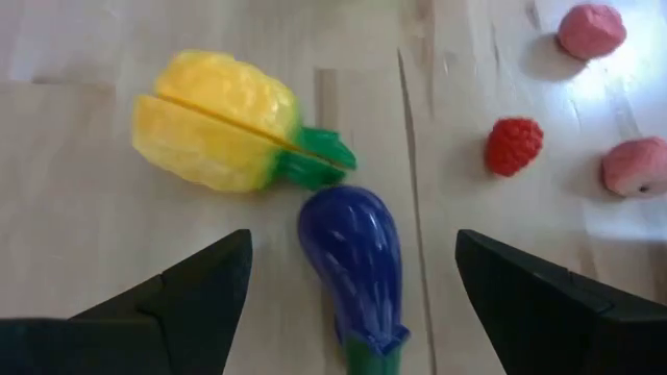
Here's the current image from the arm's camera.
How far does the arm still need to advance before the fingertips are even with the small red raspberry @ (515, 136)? Measured along the approach axis, the fingertips are short of the small red raspberry @ (515, 136) by 5.2 cm.
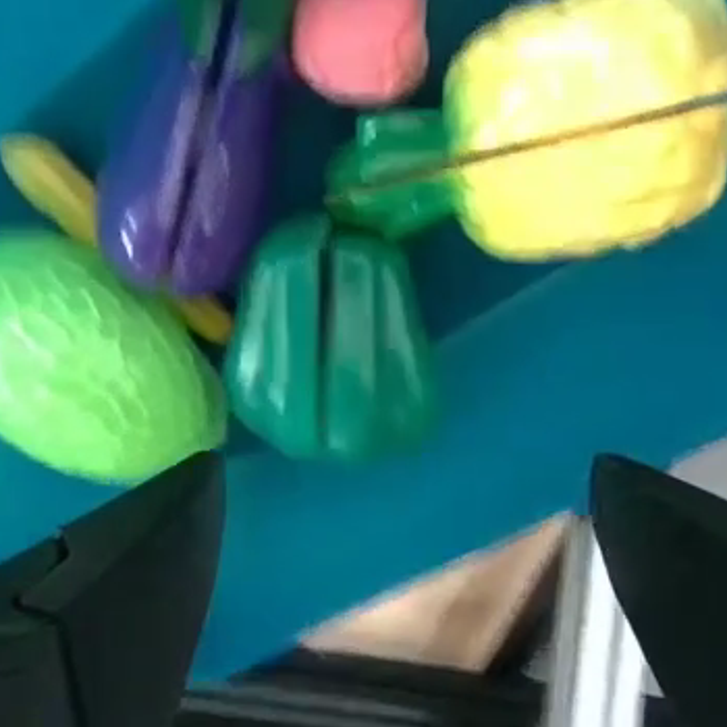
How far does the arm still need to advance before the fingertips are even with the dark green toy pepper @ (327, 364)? Measured along the approach axis, the fingertips are short of the dark green toy pepper @ (327, 364) by 4.3 cm.
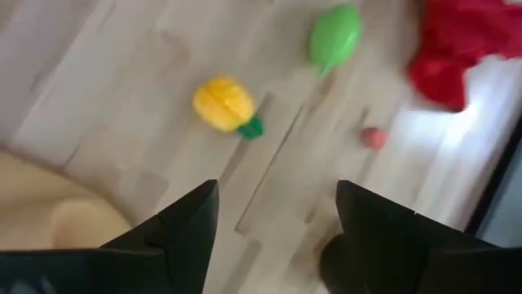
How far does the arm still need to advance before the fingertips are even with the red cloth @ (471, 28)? Measured along the approach axis, the fingertips are short of the red cloth @ (471, 28) by 24.0 cm.
